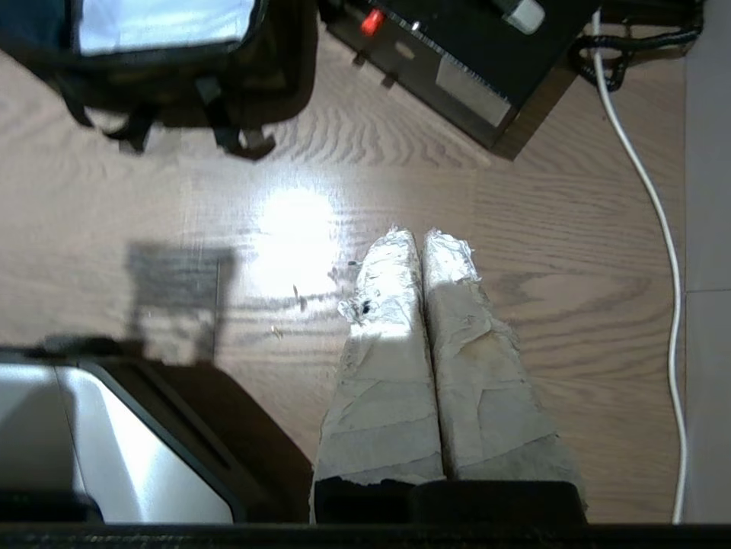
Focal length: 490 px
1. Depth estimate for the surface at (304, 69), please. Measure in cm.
Approximately 65.0 centimetres.
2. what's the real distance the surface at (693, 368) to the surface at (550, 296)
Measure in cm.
approx 20.2 centimetres
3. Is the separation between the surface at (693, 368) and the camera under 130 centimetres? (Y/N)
Y.
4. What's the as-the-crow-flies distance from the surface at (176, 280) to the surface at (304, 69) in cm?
32.1 centimetres or so.
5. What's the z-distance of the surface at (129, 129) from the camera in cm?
Depth: 62.9 centimetres.
